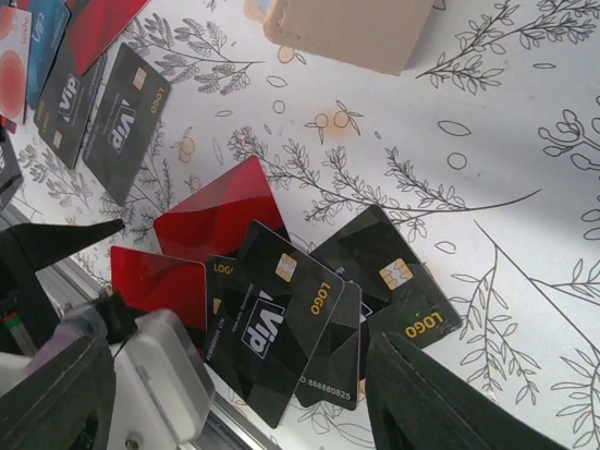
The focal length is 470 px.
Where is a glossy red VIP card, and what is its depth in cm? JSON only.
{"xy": [200, 231], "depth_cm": 24.5}
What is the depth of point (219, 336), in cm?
24.0
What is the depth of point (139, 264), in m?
0.280
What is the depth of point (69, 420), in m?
0.074
